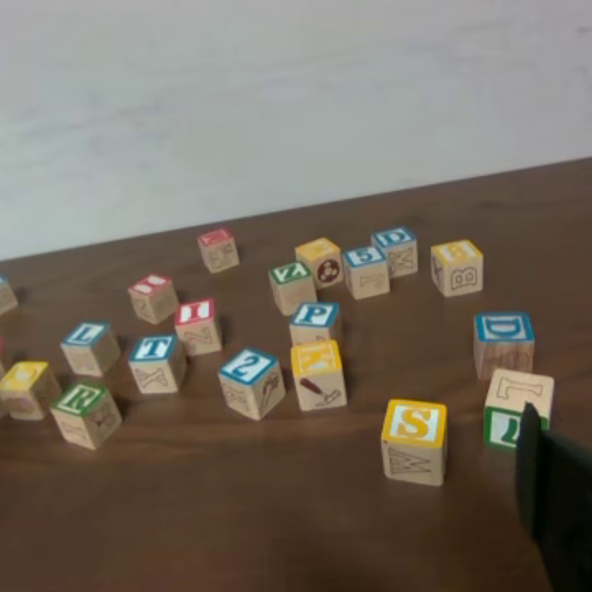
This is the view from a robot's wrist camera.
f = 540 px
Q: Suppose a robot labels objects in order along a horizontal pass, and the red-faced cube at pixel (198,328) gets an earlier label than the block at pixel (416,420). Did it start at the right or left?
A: Left.
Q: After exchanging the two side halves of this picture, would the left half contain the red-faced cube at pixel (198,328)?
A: No.
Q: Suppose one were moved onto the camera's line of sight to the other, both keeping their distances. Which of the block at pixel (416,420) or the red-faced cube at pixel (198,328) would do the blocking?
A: The block.
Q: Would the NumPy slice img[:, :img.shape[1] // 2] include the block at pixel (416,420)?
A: No.
